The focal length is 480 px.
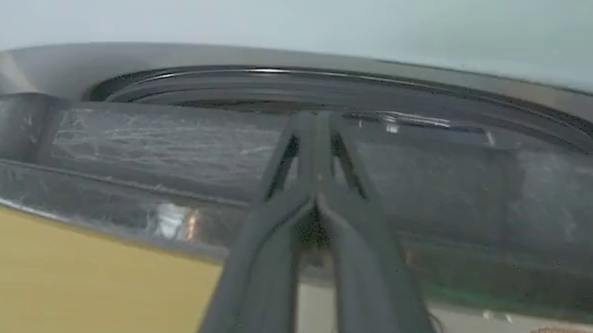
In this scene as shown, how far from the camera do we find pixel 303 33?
0.111 metres

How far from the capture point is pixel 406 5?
3.67 inches

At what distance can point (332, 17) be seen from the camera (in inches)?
4.02

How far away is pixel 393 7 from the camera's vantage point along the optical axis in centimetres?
9.5

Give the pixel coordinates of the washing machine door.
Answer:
[152,162]

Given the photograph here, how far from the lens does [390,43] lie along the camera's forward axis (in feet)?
0.361

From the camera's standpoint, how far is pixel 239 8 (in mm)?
105

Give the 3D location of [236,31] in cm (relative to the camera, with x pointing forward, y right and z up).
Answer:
(11.7, -1.5, 3.4)

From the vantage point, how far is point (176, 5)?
10.9 centimetres

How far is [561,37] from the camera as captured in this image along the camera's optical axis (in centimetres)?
9.6
